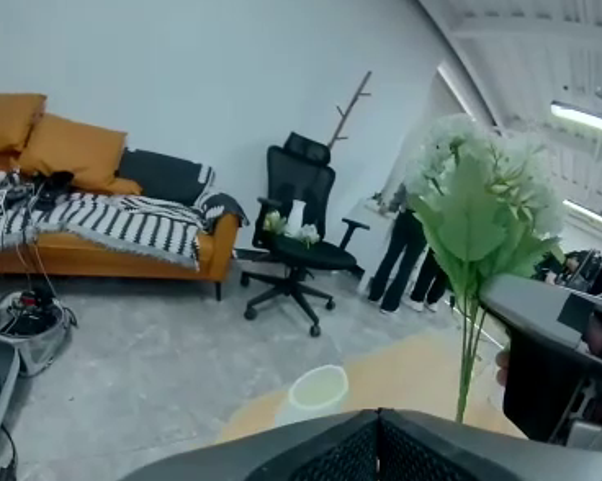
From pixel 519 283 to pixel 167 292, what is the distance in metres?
1.589

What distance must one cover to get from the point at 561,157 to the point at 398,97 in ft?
10.512

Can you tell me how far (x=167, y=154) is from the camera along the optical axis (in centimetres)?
160.7

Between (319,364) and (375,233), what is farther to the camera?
(375,233)

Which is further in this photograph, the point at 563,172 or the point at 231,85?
the point at 563,172

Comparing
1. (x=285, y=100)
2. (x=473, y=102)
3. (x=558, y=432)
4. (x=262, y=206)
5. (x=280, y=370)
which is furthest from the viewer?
(x=473, y=102)

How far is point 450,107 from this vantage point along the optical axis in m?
2.666

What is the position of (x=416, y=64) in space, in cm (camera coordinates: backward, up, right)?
(-212.4, 183.6, 101.5)

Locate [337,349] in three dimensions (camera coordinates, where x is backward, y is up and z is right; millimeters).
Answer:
(-1330, -625, 190)

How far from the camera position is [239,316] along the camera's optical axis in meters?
1.385

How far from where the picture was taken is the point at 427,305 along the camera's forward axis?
2276 mm

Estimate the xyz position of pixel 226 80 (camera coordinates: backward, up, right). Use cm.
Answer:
(-158.5, 103.7, -52.6)

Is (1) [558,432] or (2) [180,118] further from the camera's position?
(2) [180,118]

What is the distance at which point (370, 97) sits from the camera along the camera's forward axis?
6.831ft

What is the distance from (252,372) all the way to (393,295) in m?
1.381

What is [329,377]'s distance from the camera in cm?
22.8

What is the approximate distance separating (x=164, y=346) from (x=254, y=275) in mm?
770

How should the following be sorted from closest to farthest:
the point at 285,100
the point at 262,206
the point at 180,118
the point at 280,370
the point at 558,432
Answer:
the point at 558,432 < the point at 280,370 < the point at 262,206 < the point at 180,118 < the point at 285,100

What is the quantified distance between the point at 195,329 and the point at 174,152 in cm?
111.7

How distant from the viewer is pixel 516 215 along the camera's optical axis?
0.402ft

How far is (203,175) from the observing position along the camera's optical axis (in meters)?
1.714

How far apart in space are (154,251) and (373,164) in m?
2.014

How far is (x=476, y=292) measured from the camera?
142 millimetres
